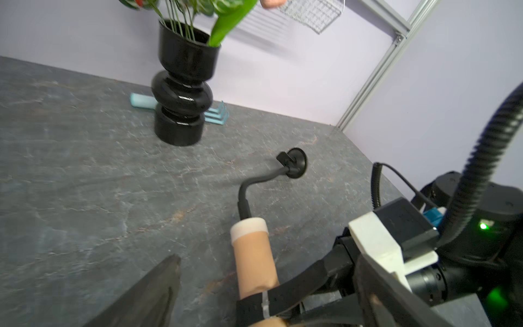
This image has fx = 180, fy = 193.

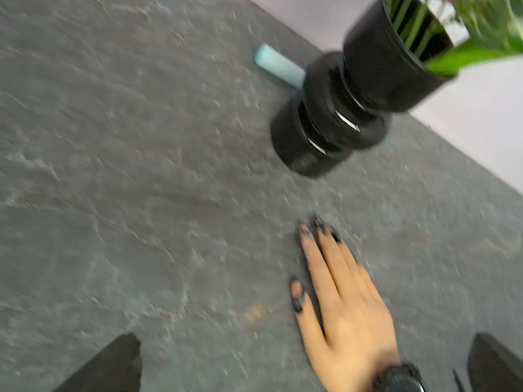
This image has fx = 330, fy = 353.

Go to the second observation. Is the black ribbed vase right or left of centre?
right
